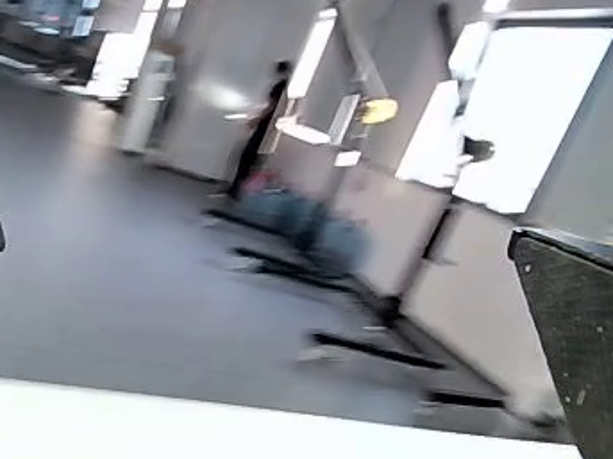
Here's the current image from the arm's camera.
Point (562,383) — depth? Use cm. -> The depth is 8.6 cm.
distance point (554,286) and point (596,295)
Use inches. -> Around 0.4 in.
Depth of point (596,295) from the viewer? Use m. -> 0.078 m.
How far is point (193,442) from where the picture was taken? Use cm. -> Maybe 43.4 cm.
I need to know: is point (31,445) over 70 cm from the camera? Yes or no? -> No
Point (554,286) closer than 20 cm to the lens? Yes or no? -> Yes
